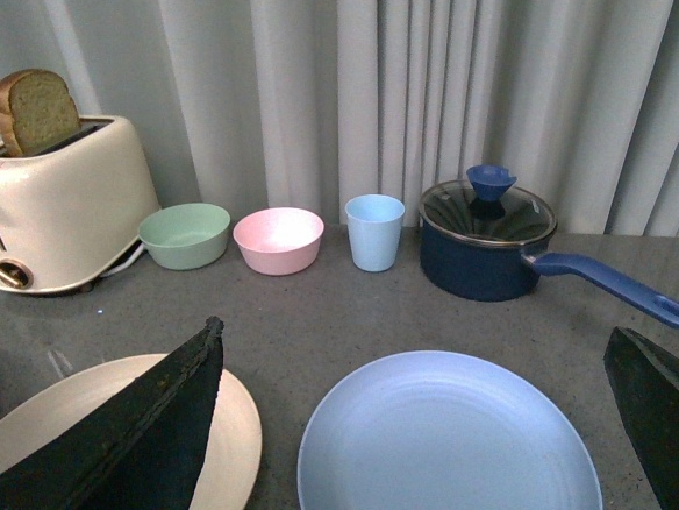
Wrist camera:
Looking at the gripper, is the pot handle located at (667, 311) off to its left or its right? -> I'd say right.
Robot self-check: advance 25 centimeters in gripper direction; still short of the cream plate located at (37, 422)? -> Nope.
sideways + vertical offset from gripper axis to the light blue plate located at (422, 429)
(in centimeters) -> You'd move 3.4 centimeters right and 26.9 centimeters down.
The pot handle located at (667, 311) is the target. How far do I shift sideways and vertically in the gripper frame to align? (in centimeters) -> Go 25.0 centimeters right and 18.9 centimeters down.
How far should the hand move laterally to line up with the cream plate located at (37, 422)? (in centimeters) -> 28.1 centimeters left, approximately.
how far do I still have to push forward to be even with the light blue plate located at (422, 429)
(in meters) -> 0.183 meters along the approach axis.
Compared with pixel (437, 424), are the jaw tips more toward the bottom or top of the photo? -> The jaw tips are nearer the top of the photo than pixel (437, 424).
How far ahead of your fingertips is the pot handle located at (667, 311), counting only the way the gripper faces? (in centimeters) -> Something like 24.1 centimeters.
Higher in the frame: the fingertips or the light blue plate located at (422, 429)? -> The fingertips are higher in the frame.
